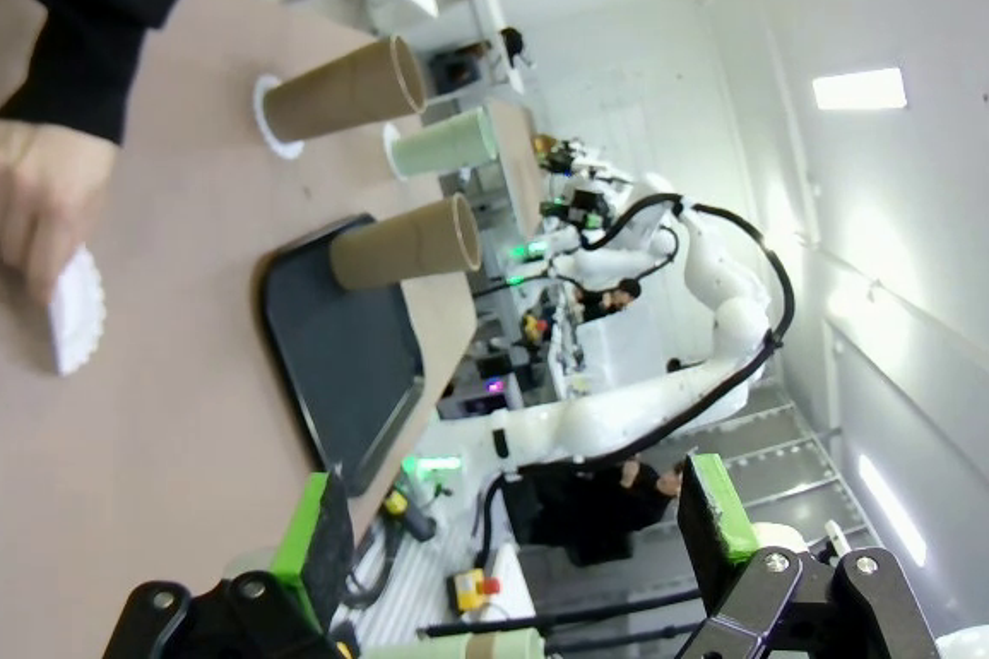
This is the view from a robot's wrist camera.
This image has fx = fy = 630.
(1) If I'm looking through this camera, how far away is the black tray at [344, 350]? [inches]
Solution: ~27.0 in
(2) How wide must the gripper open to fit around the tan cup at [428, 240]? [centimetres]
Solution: ~6.7 cm
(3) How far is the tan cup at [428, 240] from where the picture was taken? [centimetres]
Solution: ~66.3 cm
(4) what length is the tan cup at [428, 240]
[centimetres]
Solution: ~17.0 cm
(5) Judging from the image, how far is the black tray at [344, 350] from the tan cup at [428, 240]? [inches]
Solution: ~6.2 in
